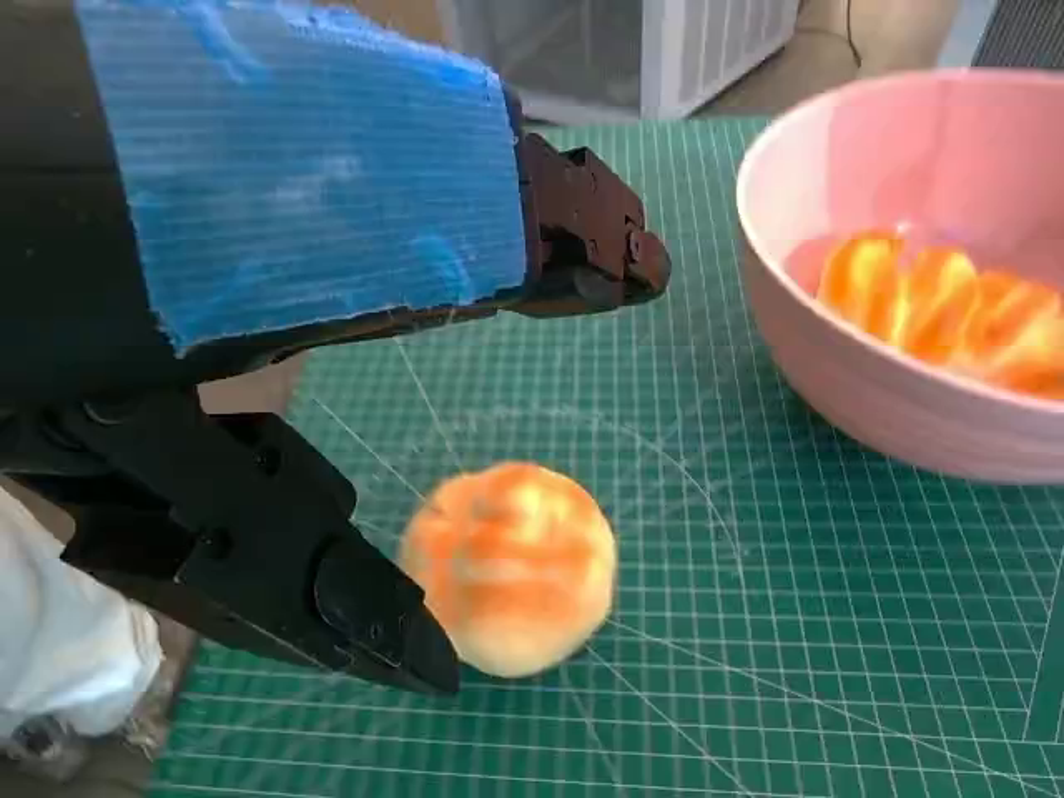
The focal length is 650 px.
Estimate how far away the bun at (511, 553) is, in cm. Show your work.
Real size ~ 7.3 cm
Edges: (461, 474), (574, 652)
Size in pixels = sqrt((574 - 461)**2 + (652 - 474)**2) = 211 px
Distance from the camera = focal length * real size / size in pixels = 650 * 7.3 / 211 = 22.5 cm
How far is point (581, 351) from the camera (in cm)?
33.5
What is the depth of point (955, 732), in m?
0.21
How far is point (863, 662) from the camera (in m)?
0.23
